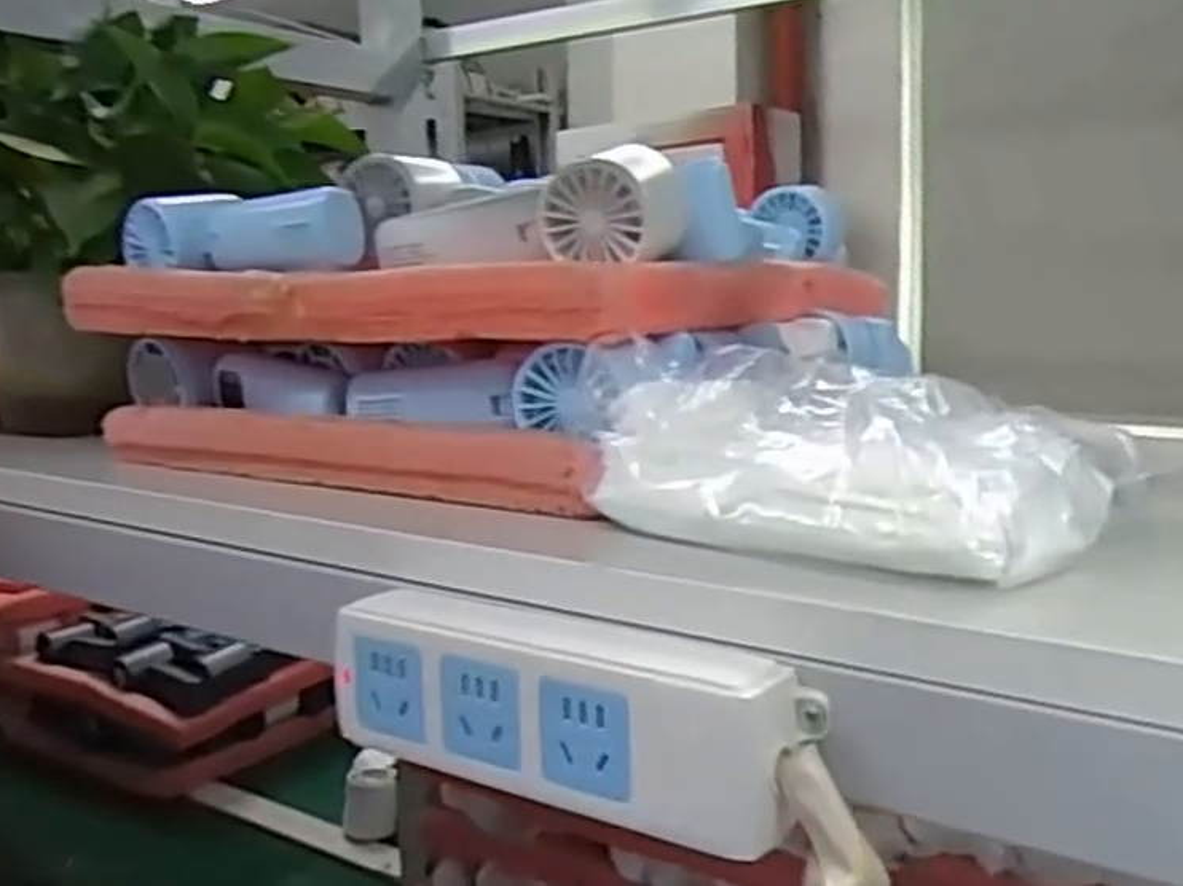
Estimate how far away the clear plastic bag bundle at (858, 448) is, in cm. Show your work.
Opposite edges: (580, 385), (1140, 462)
Real size ≈ 21.5 cm
Size in pixels = sqrt((1140 - 580)^2 + (462 - 385)^2) = 565 px
Focal length ≈ 1110 px
Distance = focal length * real size / size in pixels = 1110 * 21.5 / 565 = 42.2 cm
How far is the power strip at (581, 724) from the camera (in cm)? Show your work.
Opposite edges: (336, 635), (776, 768)
Real size ≈ 15.0 cm
Size in pixels = sqrt((776 - 336)^2 + (768 - 635)^2) = 460 px
Distance = focal length * real size / size in pixels = 1110 * 15.0 / 460 = 36.2 cm
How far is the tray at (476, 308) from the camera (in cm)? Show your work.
Opposite edges: (64, 302), (888, 302)
Real size ≈ 50.3 cm
Size in pixels = 888 - 64 = 824 px
Distance = focal length * real size / size in pixels = 1110 * 50.3 / 824 = 67.8 cm
